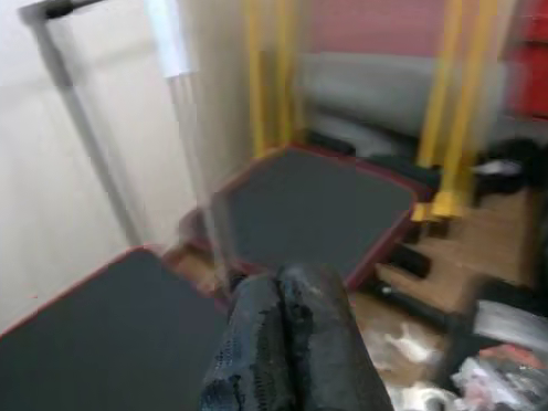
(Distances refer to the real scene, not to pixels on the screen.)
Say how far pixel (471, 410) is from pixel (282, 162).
The straight-line distance between pixel (471, 410) and pixel (282, 162) is 57.0 centimeters.
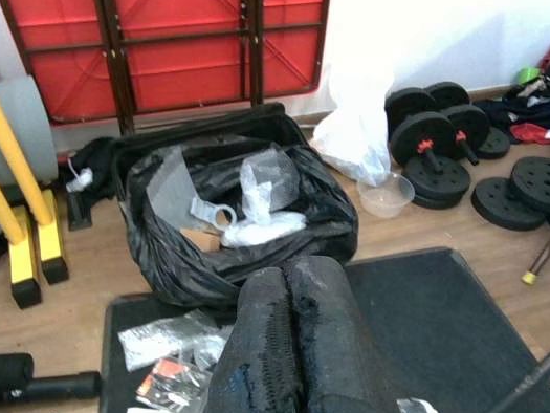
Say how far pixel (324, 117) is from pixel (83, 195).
The straight-line distance between pixel (324, 117) and pixel (83, 195) is 80.6 centimeters.
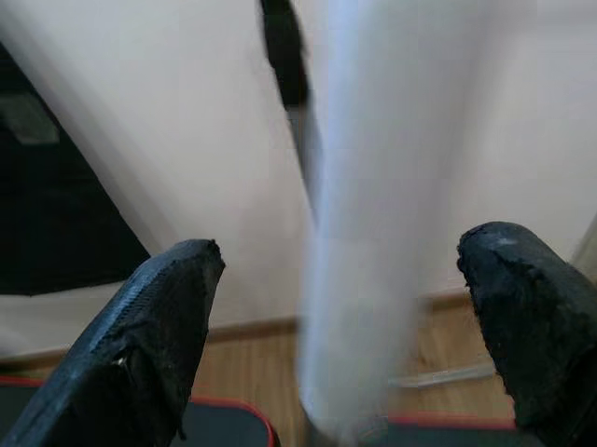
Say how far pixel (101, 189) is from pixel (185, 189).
The straight-line distance between pixel (101, 189) and pixel (185, 189) is 10.4 centimeters.
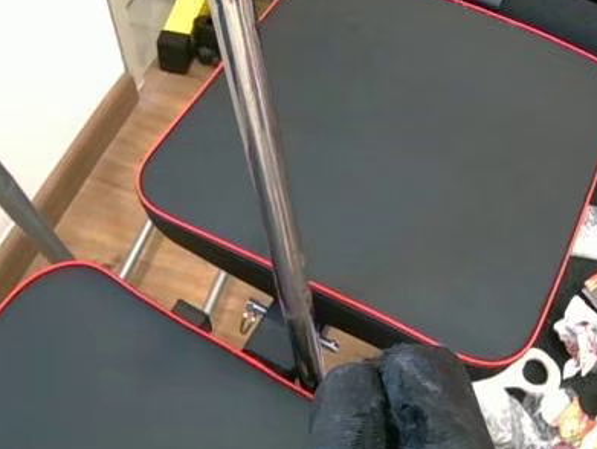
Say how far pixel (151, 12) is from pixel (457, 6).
The straight-line distance between pixel (151, 12) and pixel (457, 6) is 78.2 centimeters.
